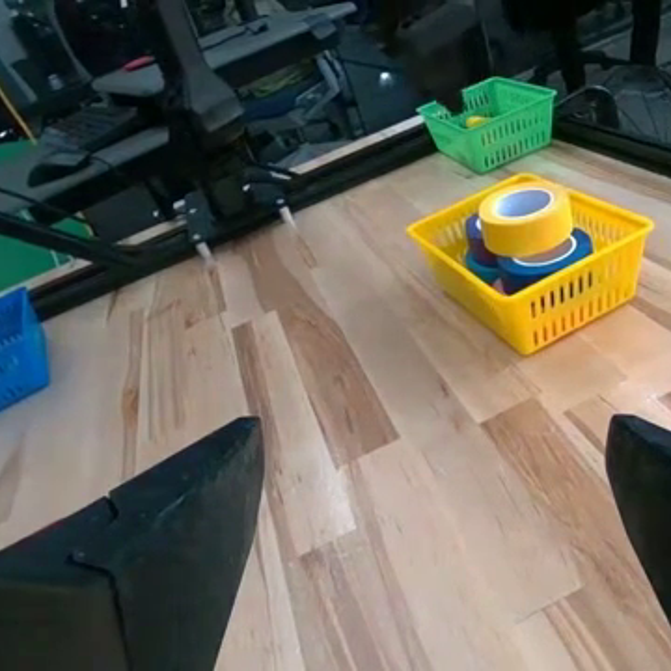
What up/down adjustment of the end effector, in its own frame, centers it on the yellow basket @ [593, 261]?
Down 0.030 m.
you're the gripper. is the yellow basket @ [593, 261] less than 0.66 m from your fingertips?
Yes.
